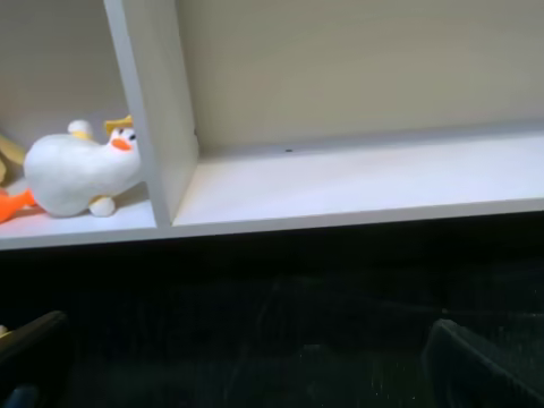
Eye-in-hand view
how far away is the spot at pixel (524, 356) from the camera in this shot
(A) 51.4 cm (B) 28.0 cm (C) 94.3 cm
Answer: B
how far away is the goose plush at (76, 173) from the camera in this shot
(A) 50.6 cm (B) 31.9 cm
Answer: B
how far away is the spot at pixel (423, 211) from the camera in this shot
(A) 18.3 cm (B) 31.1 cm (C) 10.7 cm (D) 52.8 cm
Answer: B
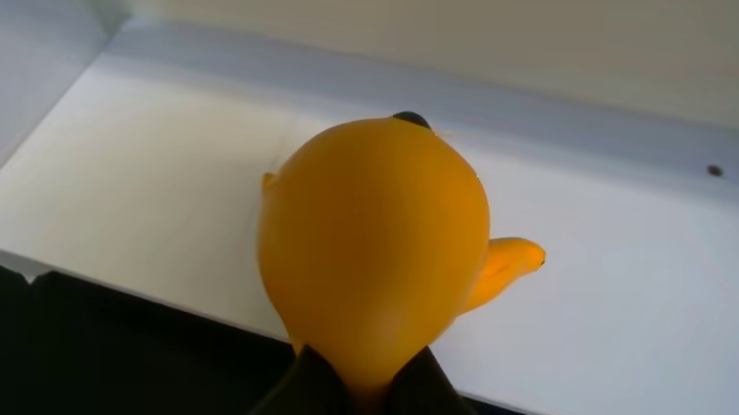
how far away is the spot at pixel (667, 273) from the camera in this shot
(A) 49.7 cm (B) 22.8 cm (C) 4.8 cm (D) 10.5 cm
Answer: B
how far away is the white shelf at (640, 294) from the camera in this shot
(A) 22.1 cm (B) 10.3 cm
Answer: A
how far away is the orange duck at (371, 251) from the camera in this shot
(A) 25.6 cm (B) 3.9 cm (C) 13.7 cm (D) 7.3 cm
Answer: D
